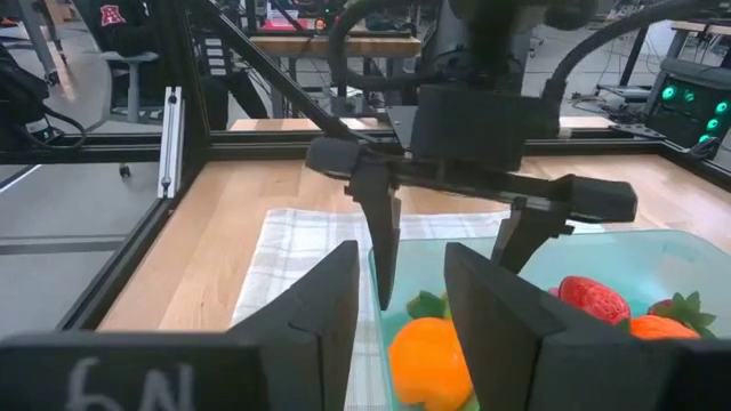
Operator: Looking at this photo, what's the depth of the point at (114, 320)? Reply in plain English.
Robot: It's 28.9 cm away.
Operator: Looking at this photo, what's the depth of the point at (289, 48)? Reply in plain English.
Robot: It's 162.0 cm away.
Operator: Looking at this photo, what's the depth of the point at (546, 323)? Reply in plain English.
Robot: It's 6.0 cm away.
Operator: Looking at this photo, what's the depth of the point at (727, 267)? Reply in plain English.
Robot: It's 26.1 cm away.
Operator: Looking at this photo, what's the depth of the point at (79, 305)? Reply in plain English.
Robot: It's 29.6 cm away.
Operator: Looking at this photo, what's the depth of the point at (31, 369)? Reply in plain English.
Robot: It's 3.6 cm away.
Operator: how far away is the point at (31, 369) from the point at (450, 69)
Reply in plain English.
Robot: Somewhere around 22.0 cm.
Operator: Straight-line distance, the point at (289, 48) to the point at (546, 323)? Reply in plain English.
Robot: I'd say 174.7 cm.
